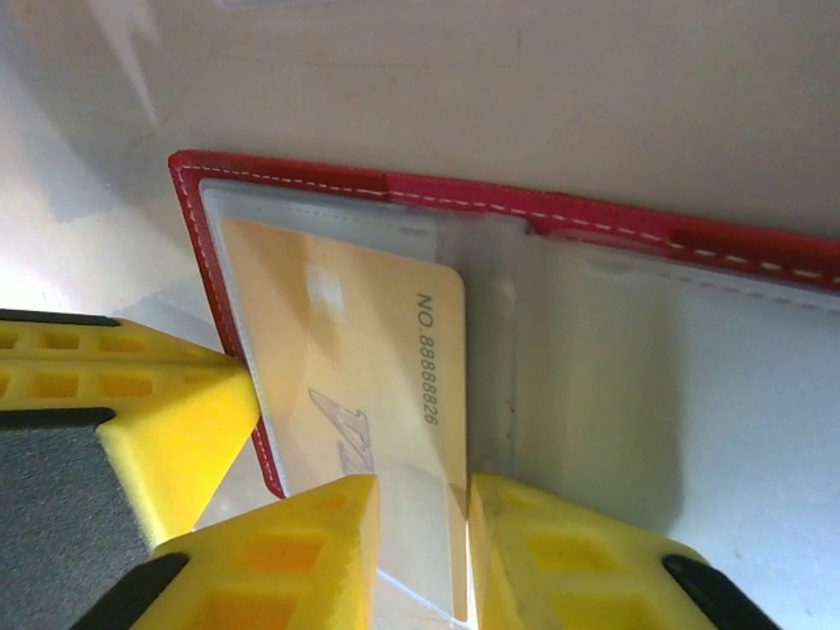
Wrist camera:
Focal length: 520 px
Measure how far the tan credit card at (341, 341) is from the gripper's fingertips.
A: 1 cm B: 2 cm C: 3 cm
C
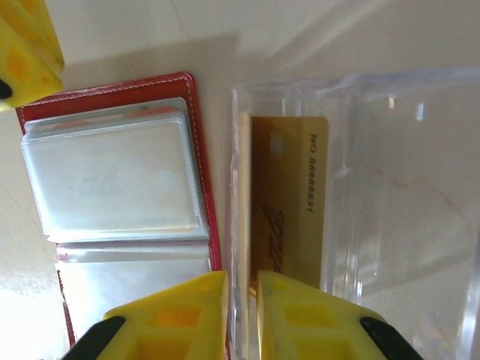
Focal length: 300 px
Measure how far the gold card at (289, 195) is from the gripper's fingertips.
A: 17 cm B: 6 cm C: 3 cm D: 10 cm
C
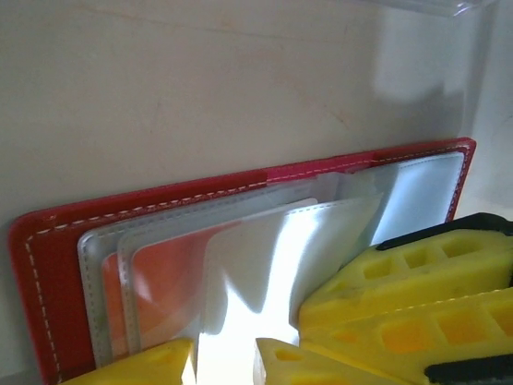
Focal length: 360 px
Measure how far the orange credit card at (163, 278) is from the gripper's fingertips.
3 cm
